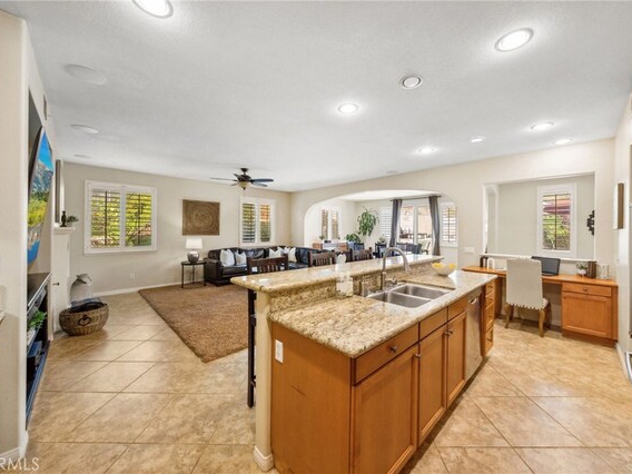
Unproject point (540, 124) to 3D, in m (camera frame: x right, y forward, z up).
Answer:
(2.55, 2.98, 1.28)

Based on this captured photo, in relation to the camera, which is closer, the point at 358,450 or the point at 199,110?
the point at 358,450

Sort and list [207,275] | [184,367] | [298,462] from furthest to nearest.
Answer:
[207,275] > [184,367] > [298,462]

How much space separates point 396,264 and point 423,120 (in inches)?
64.8

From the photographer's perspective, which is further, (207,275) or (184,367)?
(207,275)

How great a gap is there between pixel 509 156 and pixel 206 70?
4399 mm

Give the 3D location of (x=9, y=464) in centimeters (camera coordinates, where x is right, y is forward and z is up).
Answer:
(-182, 167, -135)

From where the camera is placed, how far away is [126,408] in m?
2.18

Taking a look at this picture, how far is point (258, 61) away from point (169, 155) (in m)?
3.23

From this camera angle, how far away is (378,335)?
1.29 metres

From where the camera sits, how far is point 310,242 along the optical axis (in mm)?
9269

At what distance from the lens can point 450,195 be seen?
4.84 metres

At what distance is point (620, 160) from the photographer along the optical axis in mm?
2937

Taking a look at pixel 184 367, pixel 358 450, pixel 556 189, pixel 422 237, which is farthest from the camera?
pixel 422 237

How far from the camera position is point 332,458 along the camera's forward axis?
126cm

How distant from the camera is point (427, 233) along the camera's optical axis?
8.85 metres

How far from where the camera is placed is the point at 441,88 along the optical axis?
229 cm

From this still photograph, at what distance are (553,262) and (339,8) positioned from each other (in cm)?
438

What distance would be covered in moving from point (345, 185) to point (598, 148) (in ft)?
14.9

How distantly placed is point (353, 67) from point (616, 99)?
101 inches

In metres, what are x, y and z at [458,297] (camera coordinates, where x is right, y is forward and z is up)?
(1.07, 1.98, -0.45)

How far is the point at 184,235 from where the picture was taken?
672 centimetres

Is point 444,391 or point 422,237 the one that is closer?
point 444,391
